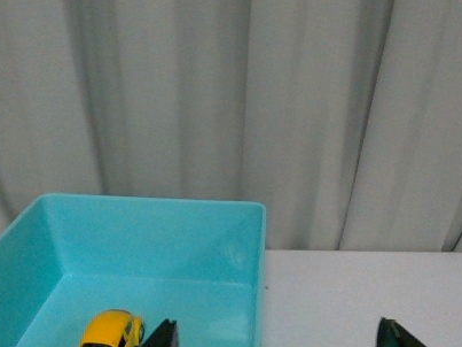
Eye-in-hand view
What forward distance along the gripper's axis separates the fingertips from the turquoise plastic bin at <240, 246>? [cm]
33.6 cm

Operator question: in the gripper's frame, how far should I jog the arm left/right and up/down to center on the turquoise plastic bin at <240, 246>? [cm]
0.4 cm to the right / 19.4 cm down

